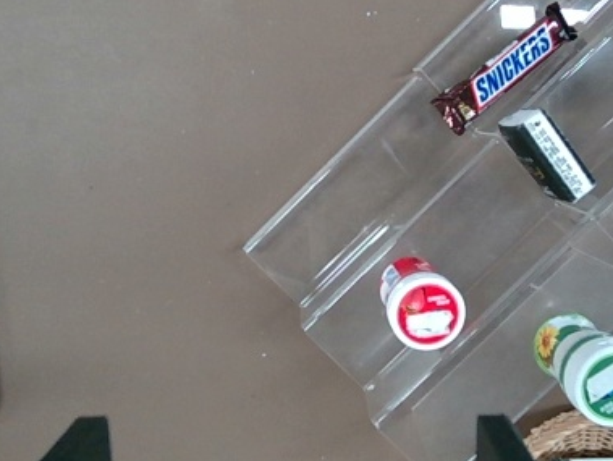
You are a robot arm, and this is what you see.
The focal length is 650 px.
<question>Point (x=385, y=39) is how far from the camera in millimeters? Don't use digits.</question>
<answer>Five hundred seventy-five millimetres</answer>
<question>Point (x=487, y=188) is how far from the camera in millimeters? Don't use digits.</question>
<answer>Five hundred ninety-one millimetres</answer>
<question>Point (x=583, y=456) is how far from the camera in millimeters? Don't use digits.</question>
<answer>Six hundred two millimetres</answer>
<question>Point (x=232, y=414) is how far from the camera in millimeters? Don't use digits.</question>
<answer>Six hundred thirty-four millimetres</answer>
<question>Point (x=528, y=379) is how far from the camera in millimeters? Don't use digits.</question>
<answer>Five hundred thirty-five millimetres</answer>
